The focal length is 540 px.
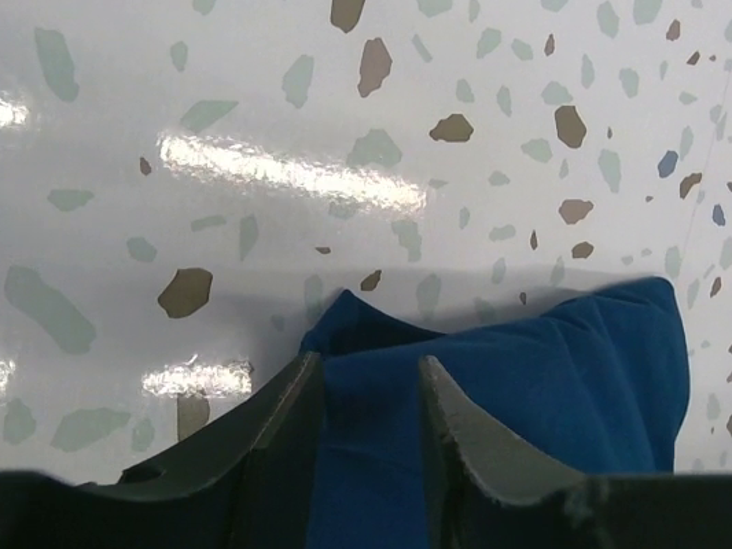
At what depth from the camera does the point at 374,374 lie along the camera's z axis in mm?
169

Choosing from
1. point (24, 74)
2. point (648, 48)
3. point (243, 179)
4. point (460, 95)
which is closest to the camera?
point (24, 74)

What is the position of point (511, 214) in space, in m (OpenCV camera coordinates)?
(0.063, -0.026, 0.228)

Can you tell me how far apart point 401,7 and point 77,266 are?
13.8 cm

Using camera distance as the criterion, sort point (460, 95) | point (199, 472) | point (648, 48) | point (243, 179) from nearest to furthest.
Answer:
point (199, 472) < point (243, 179) < point (460, 95) < point (648, 48)

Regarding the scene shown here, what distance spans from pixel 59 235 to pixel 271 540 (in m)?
0.121

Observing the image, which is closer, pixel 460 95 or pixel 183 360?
pixel 183 360

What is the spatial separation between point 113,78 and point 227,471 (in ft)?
0.434

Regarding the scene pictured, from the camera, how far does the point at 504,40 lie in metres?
0.210

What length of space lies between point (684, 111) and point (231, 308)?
239mm

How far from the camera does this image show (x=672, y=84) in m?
0.253

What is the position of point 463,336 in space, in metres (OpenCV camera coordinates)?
(0.036, 0.023, 0.195)

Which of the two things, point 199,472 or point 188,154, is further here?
point 188,154

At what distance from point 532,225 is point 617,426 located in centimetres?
9.1

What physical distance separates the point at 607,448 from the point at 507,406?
5.4 cm

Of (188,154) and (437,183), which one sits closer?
(188,154)

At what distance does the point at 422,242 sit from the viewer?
21.3 cm

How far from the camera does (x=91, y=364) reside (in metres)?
0.172

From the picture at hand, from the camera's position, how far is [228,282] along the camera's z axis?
185mm

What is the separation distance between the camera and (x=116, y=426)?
179 millimetres

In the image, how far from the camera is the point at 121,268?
170 mm

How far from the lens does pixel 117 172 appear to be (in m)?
0.165

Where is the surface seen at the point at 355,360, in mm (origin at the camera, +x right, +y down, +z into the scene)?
(-3, 27, 170)
